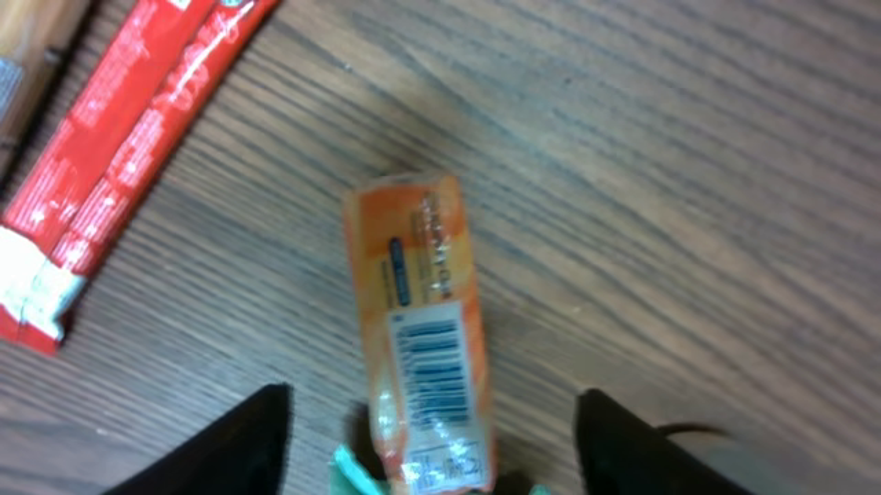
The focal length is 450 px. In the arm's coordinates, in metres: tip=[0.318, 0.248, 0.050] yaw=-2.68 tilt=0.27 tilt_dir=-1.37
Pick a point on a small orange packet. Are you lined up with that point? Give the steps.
Small orange packet: pixel (415, 274)
Going straight down, the gripper lands at: (434, 401)
Error right in the image ≈ -0.005 m
Error up in the image ≈ 0.028 m
Image right, in the arm's axes = (cos(yaw), sin(yaw)) = (cos(-2.68), sin(-2.68)) = (-0.895, -0.445)
Image up, in the arm's axes = (-sin(yaw), cos(yaw)) = (0.445, -0.895)
Move = error right × image right + error up × image up = -0.005 × (-0.895, -0.445) + 0.028 × (0.445, -0.895) = (0.017, -0.023) m
New position = tip + move = (0.318, 0.248) + (0.017, -0.023) = (0.335, 0.225) m
Length of the move = √(0.017² + (-0.023)²) = 0.029 m
Lined up (within 0.02 m)? 0.029 ≥ 0.02, so no
